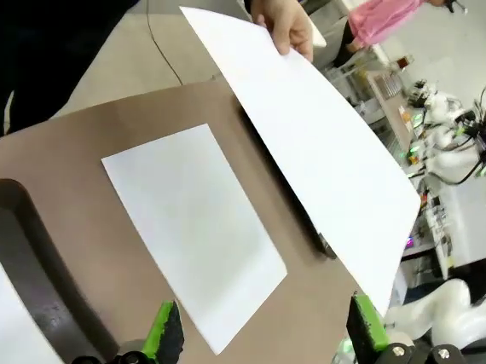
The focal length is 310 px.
Prompt: What is the true length of the paper at 197,223, not its size in pixels? Answer in cm.
Response: about 29.7 centimeters

